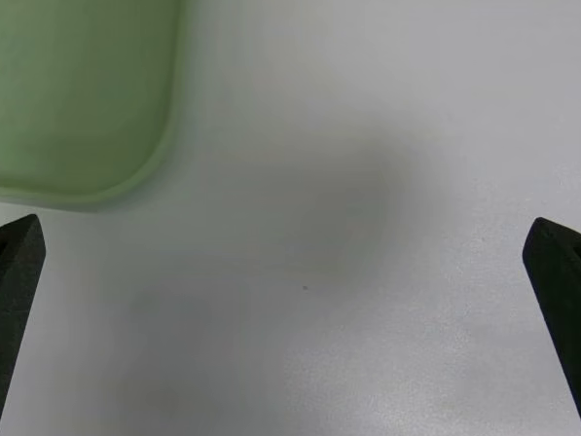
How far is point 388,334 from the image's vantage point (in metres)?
0.211

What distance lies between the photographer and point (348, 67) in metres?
0.211

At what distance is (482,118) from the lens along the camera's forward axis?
0.689 ft

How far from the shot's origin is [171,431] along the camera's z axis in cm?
21.3

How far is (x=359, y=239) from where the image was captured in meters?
0.211

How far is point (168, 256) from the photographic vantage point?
0.213 meters

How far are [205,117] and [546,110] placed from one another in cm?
10.8

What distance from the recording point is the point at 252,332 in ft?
0.696

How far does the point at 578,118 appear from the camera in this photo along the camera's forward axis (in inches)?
8.22

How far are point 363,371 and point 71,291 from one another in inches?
4.10

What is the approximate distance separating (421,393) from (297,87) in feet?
0.358

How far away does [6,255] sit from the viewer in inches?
3.90

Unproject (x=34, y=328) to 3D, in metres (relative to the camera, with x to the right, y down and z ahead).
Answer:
(-0.091, 0.039, 0.215)

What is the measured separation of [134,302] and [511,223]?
12.7cm

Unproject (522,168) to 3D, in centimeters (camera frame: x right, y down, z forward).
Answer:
(7.2, -1.5, 20.9)

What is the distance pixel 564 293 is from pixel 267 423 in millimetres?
131

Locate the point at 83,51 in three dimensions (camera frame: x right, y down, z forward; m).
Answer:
(-0.071, -0.057, 0.213)
